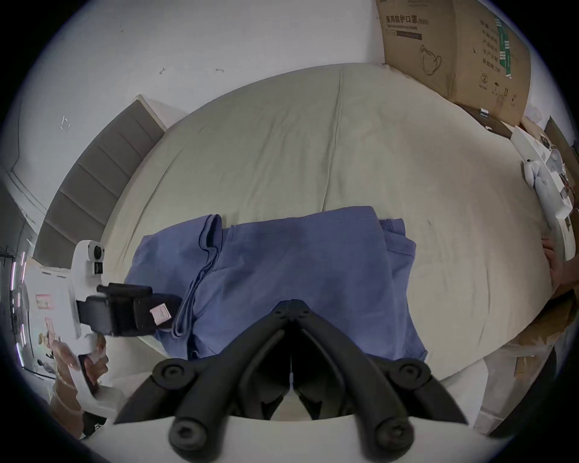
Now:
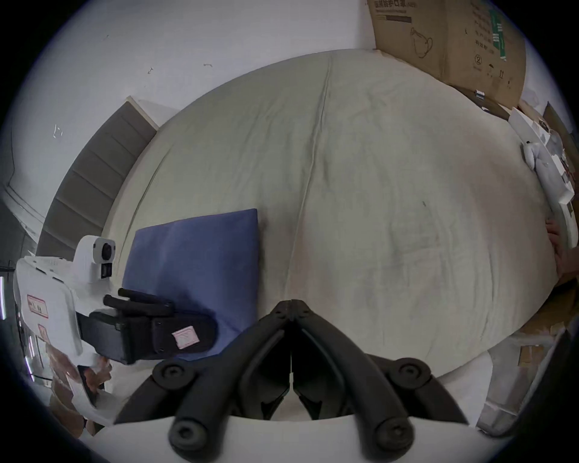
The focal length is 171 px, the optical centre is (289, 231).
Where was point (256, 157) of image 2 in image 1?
[271, 169]
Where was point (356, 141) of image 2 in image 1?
[368, 160]
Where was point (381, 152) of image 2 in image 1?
[391, 172]
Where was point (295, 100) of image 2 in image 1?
[309, 114]
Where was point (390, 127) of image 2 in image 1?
[399, 148]
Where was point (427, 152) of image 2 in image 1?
[433, 173]
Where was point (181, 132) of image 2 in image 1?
[192, 136]
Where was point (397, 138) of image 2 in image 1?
[406, 159]
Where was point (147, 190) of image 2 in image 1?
[155, 191]
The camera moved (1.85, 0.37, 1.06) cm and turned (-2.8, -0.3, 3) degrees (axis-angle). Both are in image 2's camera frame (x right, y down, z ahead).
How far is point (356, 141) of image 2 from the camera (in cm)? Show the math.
Match in image 1: (368, 160)
Lens distortion: too large to triangulate
Depth ≈ 20.2 cm
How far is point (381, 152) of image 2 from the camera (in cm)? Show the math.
Match in image 1: (391, 172)
Lens distortion: too large to triangulate
Depth ≈ 18.4 cm
